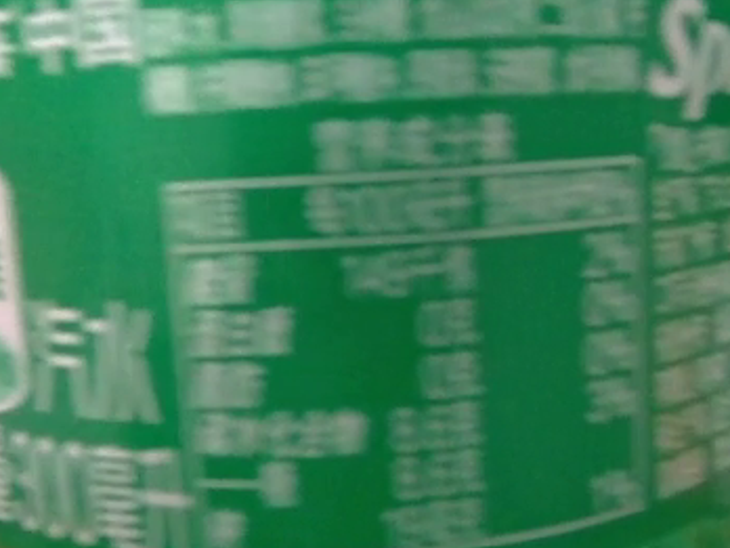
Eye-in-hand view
1. Along the viewing direction, how far away is point (x=330, y=215)?
5.4 centimetres
2. Could you estimate how far point (x=615, y=473) is from the camera?
6.1 centimetres
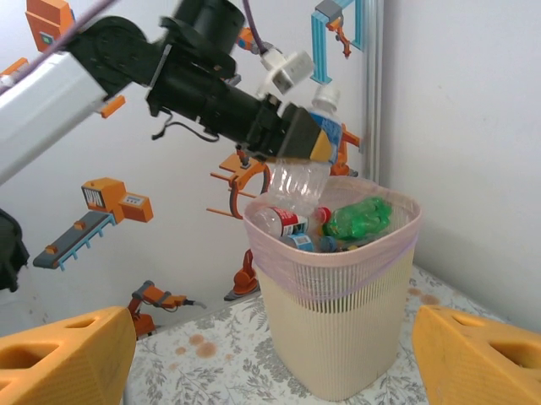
3. Along the viewing direction, how far away is point (x=106, y=159)?
65.2 centimetres
4. Could you estimate how far point (x=467, y=229) is from the camera?
75.5 centimetres
